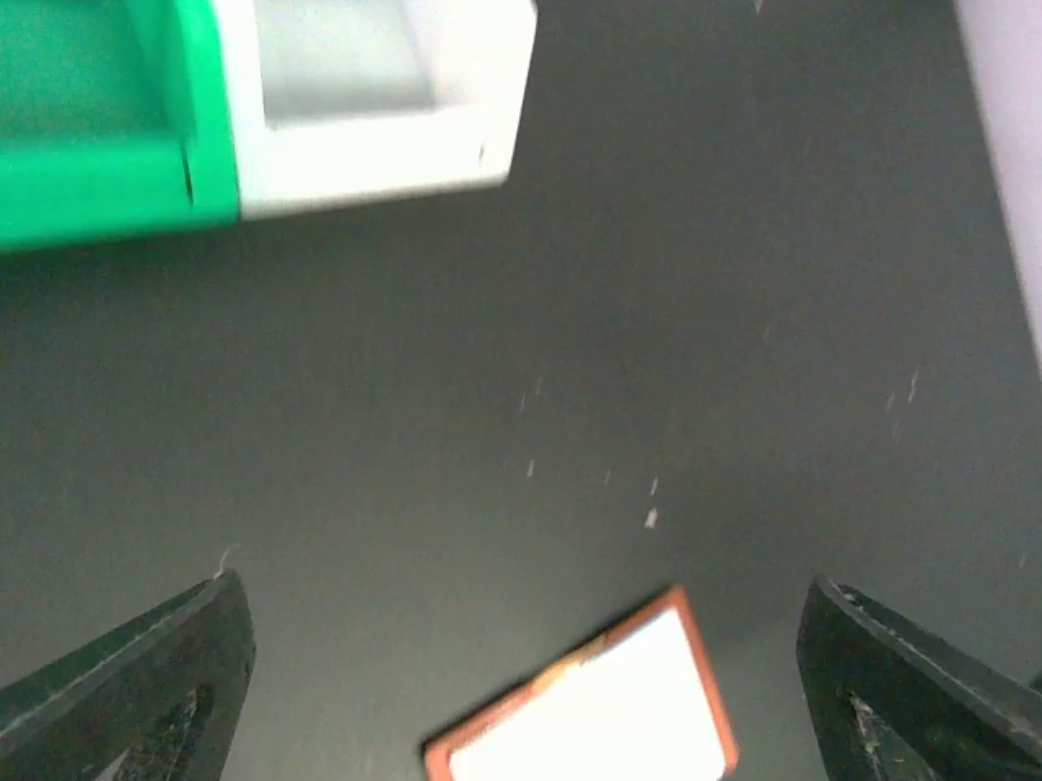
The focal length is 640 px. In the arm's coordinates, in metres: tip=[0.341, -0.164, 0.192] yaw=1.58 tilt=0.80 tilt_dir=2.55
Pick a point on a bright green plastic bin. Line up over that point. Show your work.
Bright green plastic bin: pixel (114, 104)
Going straight down, the gripper lands at: (292, 550)
Error right in the image ~ -0.079 m
Error up in the image ~ 0.166 m
Image right, in the arm's axes = (cos(yaw), sin(yaw)) = (cos(1.58), sin(1.58)) = (-0.009, 1.000)
Image up, in the arm's axes = (-sin(yaw), cos(yaw)) = (-1.000, -0.009)
Move = error right * image right + error up * image up = -0.079 * (-0.009, 1.000) + 0.166 * (-1.000, -0.009) = (-0.165, -0.080) m
Target = tip + move = (0.341, -0.164) + (-0.165, -0.080) = (0.176, -0.244) m
Distance to move = sqrt((-0.165)**2 + (-0.080)**2) = 0.183 m
Lined up before moving (within 0.02 m)? 0.183 >= 0.02, so no
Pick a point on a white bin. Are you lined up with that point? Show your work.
White bin: pixel (363, 98)
Going straight down, the gripper lands at: (292, 550)
Error right in the image ~ 0.015 m
Error up in the image ~ 0.203 m
Image right, in the arm's axes = (cos(yaw), sin(yaw)) = (cos(1.58), sin(1.58)) = (-0.009, 1.000)
Image up, in the arm's axes = (-sin(yaw), cos(yaw)) = (-1.000, -0.009)
Move = error right * image right + error up * image up = 0.015 * (-0.009, 1.000) + 0.203 * (-1.000, -0.009) = (-0.203, 0.013) m
Target = tip + move = (0.341, -0.164) + (-0.203, 0.013) = (0.138, -0.151) m
Distance to move = sqrt((-0.203)**2 + 0.013**2) = 0.203 m
Lined up (within 0.02 m)? 0.203 >= 0.02, so no
